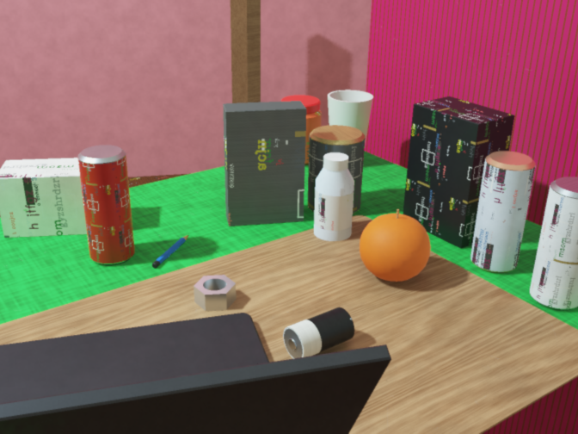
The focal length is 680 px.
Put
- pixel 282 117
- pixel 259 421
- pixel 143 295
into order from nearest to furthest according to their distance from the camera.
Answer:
pixel 259 421, pixel 143 295, pixel 282 117

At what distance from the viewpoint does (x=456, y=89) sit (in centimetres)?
105.8

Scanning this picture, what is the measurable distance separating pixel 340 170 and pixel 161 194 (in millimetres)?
297

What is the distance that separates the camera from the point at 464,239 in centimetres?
84.2

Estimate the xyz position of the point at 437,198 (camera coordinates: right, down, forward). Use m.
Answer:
(0.186, -0.023, 0.855)

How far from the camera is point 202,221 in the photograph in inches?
35.54

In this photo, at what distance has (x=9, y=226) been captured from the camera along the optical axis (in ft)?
2.768

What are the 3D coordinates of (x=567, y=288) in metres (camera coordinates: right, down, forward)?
(0.287, 0.074, 0.706)

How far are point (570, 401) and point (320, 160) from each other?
534 millimetres

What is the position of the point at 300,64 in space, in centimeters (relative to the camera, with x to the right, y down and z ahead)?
(5.0, -66.0, 292.2)

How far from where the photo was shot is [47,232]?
854mm

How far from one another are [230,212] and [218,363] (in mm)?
308

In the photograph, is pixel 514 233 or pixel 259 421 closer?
pixel 259 421

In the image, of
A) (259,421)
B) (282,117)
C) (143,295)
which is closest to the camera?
(259,421)

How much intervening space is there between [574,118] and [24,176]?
71.3 centimetres

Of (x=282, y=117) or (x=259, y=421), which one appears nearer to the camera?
(x=259, y=421)

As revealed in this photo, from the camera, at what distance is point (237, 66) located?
2343 mm

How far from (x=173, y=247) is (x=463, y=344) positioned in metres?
0.359

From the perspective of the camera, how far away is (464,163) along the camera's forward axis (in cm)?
80.6

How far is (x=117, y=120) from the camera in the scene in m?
2.873

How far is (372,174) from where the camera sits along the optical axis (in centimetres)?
106.7

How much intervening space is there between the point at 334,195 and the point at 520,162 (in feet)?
0.712

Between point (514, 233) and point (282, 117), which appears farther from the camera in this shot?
point (282, 117)
